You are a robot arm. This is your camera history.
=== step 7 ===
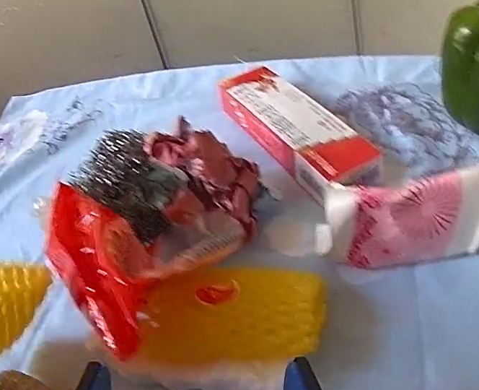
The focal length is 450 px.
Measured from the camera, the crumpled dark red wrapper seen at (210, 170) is 22.0 cm away.
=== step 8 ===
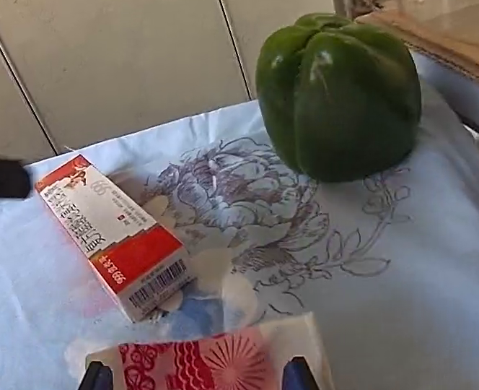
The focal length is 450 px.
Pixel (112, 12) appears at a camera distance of 72.2 cm.
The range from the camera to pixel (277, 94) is 22.6 cm.
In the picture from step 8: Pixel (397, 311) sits 17.3 cm from the camera.
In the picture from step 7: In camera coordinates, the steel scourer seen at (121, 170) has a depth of 21.2 cm.
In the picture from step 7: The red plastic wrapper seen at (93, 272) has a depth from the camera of 15.7 cm.
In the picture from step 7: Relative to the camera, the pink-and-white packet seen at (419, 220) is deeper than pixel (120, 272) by 4.3 cm.
